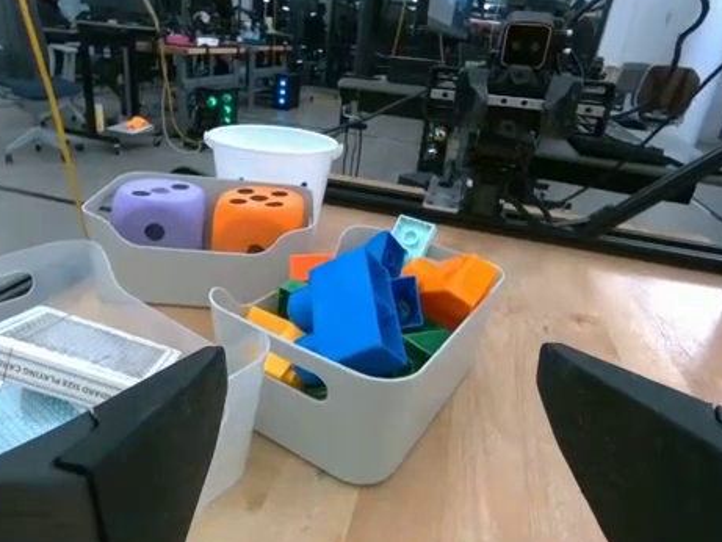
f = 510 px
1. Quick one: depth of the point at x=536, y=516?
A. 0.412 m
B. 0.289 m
B.
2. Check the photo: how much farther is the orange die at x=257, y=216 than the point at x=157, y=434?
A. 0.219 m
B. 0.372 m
B.
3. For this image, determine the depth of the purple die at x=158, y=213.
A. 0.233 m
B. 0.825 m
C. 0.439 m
C.
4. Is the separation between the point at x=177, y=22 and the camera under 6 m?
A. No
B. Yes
B.
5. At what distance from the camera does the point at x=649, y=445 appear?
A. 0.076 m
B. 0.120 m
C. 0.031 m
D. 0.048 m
A.
